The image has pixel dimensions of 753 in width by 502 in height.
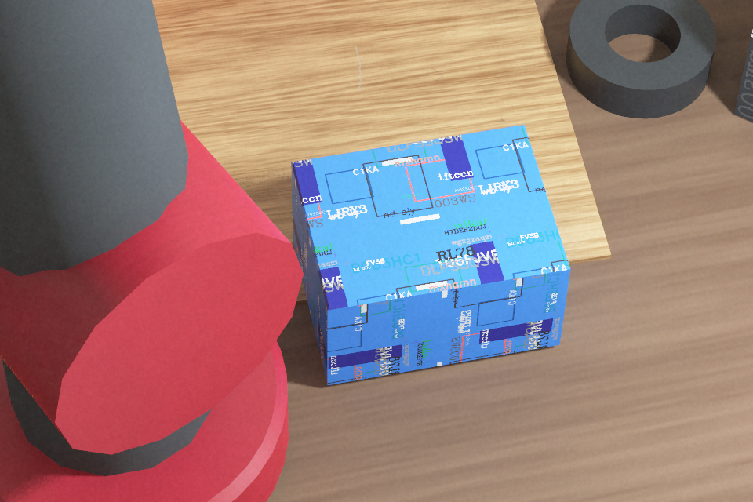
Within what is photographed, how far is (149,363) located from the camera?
766mm

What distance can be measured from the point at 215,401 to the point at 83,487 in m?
0.068

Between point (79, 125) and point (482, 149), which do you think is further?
point (482, 149)

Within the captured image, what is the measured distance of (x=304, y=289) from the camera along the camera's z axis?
93.7 centimetres

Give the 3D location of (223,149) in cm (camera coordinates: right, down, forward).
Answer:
(-6.3, -4.2, 97.9)

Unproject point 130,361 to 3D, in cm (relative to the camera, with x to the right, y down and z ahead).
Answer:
(-7.8, 3.5, 75.7)

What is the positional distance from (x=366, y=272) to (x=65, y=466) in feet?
0.431

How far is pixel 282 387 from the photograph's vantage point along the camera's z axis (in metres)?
0.874

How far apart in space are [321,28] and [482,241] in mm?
170

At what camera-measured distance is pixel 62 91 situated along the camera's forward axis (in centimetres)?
66.5

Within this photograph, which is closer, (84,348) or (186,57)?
(84,348)

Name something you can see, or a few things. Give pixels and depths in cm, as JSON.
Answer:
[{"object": "box", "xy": [428, 253], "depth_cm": 88.5}]

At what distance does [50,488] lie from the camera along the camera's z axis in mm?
845

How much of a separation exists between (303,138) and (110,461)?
0.647 feet

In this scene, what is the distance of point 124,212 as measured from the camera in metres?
0.726

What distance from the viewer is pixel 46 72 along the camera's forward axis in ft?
2.152

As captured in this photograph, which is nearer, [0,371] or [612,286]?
[0,371]

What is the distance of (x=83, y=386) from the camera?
749mm
